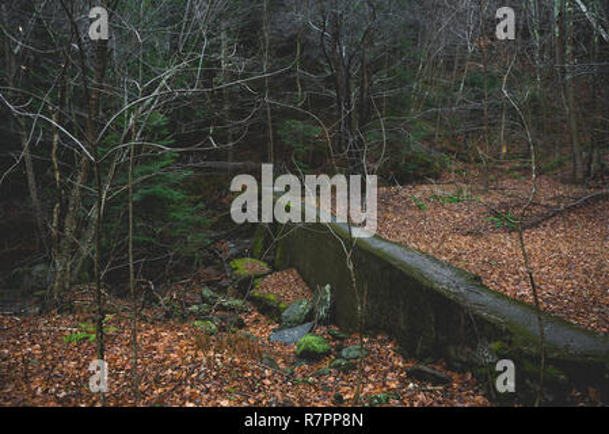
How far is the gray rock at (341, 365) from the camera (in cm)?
463.7
